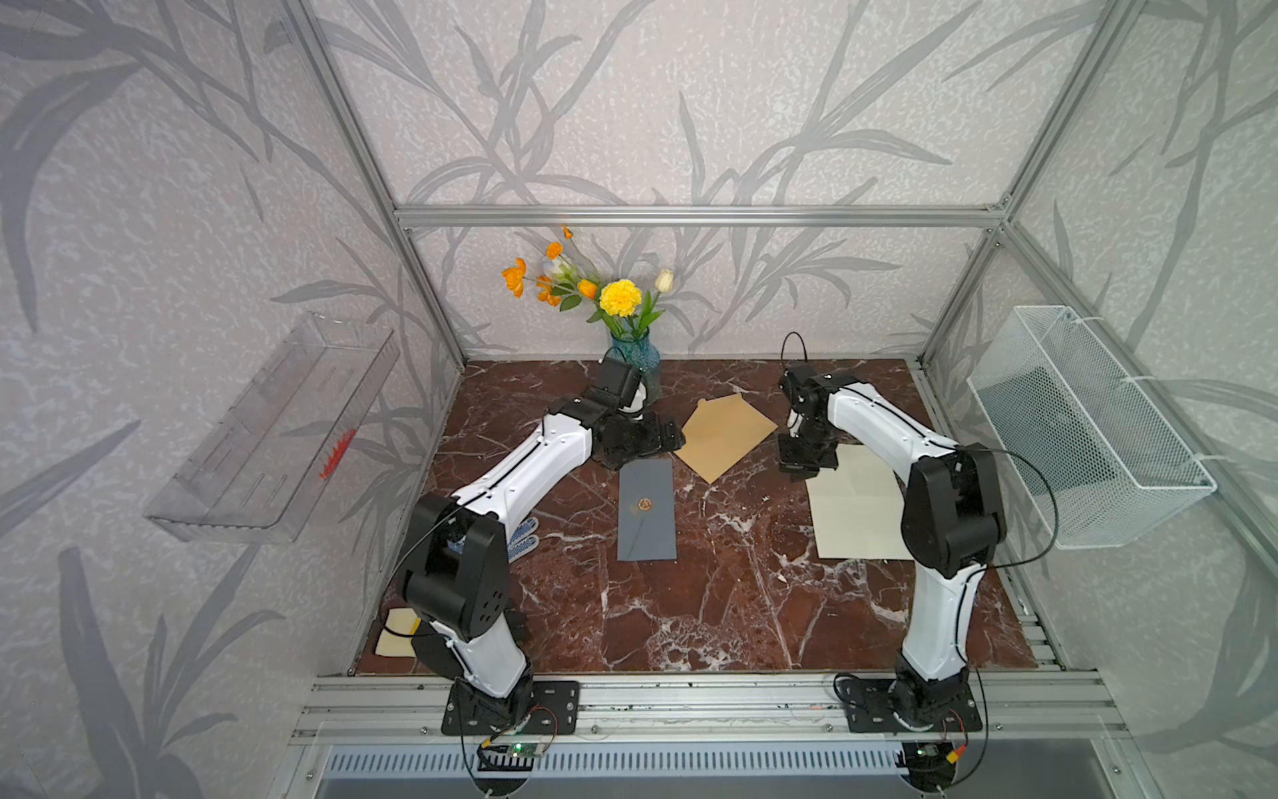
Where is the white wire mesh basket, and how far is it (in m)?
(1116, 479), 0.607 m
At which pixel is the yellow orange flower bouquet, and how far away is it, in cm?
(562, 279), 102.9 cm
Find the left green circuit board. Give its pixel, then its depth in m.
(533, 751), 0.709 m
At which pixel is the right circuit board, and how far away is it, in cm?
(929, 768), 70.2 cm
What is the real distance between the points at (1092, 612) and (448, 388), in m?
1.371
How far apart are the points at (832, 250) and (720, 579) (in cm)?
71.3
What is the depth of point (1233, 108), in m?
0.597
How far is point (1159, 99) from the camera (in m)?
0.685
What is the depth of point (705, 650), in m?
0.805
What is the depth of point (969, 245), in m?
1.036
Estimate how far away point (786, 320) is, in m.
1.194
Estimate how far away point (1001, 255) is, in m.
1.008
